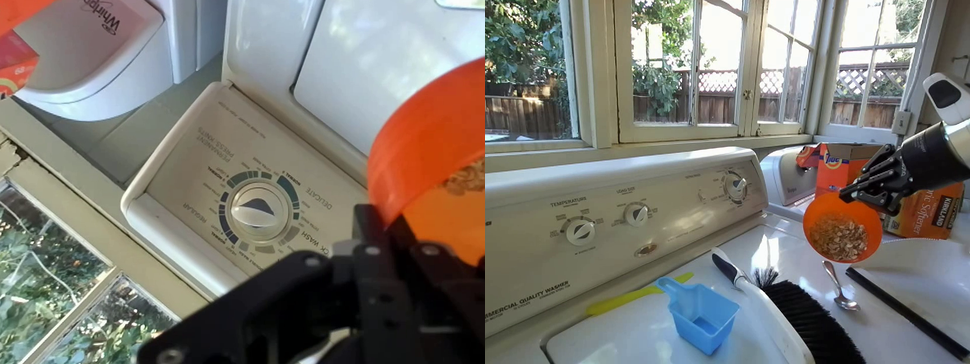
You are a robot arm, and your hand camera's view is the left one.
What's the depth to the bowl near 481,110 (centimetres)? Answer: 12.9 cm
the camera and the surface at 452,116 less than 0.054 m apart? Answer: no
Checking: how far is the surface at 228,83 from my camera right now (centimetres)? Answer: 48.9 cm
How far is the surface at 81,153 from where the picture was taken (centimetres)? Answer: 74.6 cm
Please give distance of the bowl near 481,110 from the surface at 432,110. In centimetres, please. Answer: 1.8 cm
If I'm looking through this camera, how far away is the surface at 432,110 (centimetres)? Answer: 14.4 cm
